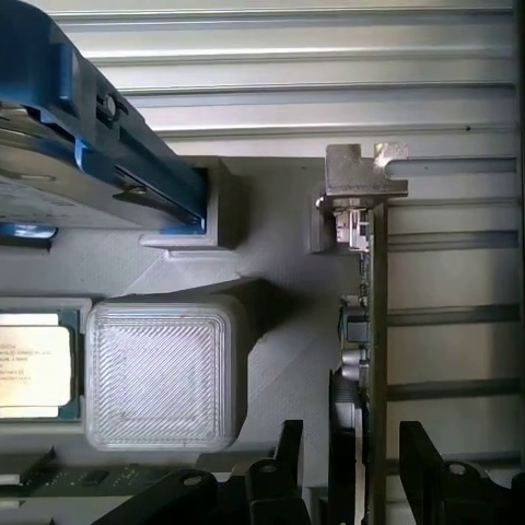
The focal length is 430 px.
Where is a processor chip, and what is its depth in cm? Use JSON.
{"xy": [24, 360], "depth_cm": 19.7}
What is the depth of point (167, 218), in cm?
16.8
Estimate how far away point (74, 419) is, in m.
0.202
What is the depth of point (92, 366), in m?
0.077
